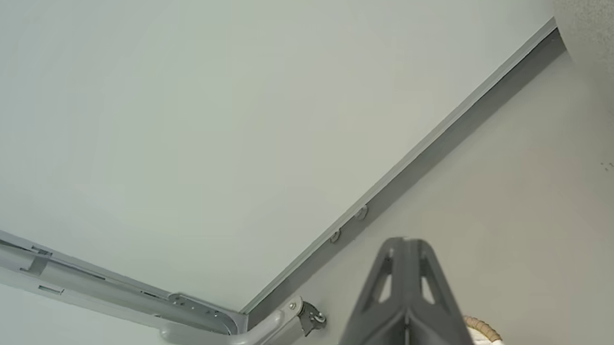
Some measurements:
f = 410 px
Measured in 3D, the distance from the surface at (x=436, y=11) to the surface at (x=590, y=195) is thirty-five centimetres.
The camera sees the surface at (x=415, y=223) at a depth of seventy-six centimetres.
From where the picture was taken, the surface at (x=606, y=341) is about thirty-eight centimetres away.
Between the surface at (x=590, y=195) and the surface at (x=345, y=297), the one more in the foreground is the surface at (x=590, y=195).
